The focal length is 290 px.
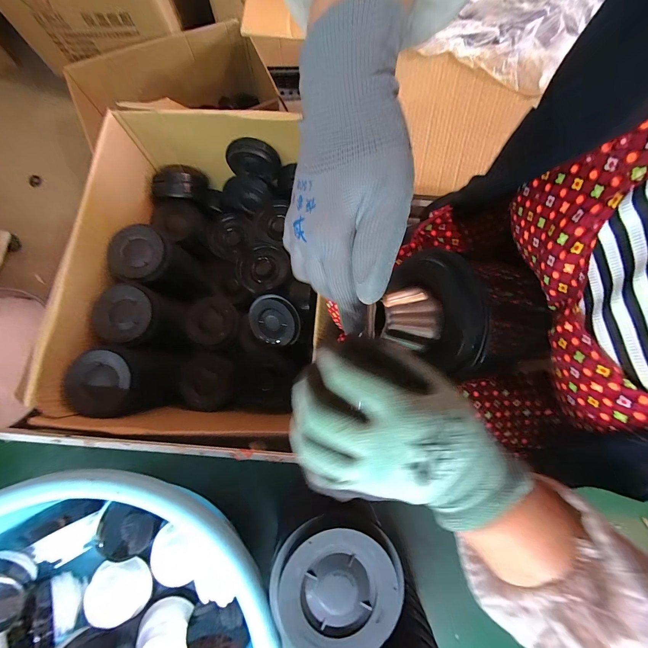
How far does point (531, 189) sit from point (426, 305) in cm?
12.8

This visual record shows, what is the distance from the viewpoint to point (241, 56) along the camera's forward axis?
1.199 m

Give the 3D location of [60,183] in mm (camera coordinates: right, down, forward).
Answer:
(-1008, -538, 1115)

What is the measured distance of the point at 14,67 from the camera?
1277 millimetres

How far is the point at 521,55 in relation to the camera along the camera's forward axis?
461 mm

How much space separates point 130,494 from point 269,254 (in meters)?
0.512

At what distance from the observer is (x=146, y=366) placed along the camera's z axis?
587mm

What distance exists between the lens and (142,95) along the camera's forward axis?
4.026 ft

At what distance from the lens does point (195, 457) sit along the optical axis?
16.24 inches

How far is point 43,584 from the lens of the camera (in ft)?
1.074

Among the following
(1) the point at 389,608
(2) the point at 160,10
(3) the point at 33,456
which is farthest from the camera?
(2) the point at 160,10

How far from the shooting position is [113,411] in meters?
0.513

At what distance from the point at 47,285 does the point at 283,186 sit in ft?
3.815

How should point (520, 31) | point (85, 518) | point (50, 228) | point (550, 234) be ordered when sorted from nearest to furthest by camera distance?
point (550, 234), point (85, 518), point (520, 31), point (50, 228)

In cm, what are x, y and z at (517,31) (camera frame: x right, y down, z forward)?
(31.0, -46.7, 46.6)

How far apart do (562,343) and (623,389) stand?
0.154ft

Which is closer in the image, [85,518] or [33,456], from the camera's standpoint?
[85,518]

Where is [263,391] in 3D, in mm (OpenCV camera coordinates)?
(-132, 148, 636)

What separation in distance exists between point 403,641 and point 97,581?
1.108 feet

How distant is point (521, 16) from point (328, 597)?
82.9 centimetres

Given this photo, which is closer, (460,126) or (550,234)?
(550,234)

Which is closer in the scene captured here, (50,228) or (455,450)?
(455,450)

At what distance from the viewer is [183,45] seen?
3.643 feet
